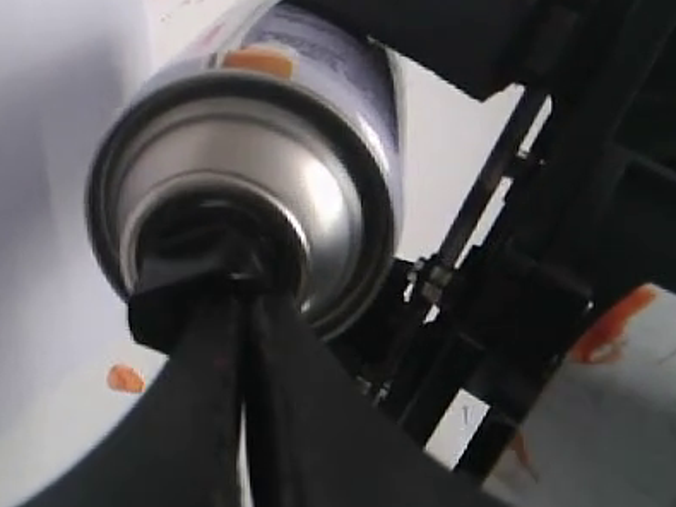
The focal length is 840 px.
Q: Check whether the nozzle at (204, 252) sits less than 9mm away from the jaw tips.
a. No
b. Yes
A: a. No
